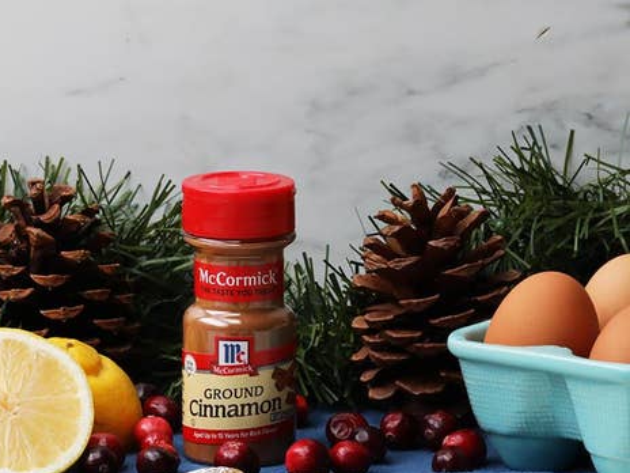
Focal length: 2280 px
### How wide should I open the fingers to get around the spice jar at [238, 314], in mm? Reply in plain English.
Edge to edge, the spice jar at [238, 314] spans 41 mm.

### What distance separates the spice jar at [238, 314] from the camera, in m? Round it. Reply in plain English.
The distance between the lens and the spice jar at [238, 314] is 0.86 m.

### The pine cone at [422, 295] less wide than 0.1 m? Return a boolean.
True

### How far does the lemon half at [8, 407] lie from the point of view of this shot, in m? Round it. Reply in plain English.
The lemon half at [8, 407] lies at roughly 0.86 m from the camera.

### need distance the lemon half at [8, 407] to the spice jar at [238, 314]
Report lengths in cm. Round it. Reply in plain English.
The real-world distance between the lemon half at [8, 407] and the spice jar at [238, 314] is approximately 9 cm.

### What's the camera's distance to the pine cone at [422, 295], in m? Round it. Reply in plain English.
In this image, the depth of the pine cone at [422, 295] is roughly 0.91 m.

